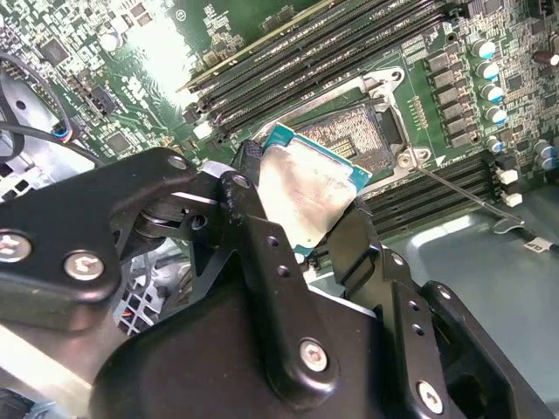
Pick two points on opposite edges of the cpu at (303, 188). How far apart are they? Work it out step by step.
Physical span ≈ 4.2 cm
Opposite edges: (262, 155), (339, 217)
Span in pixels = √((339 − 262)² + (217 − 155)²) = 99 px
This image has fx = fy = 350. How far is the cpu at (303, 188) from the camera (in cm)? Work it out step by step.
Distance from the camera = focal length × physical span / span in pixels = 350 × 4.2 / 99 = 14.8 cm
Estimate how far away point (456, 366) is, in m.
0.097
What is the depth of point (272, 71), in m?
0.191
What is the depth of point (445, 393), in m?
0.070
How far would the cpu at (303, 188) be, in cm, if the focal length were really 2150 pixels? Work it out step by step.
Distance from the camera = focal length × physical span / span in pixels = 2150 × 4.2 / 99 = 91.2 cm
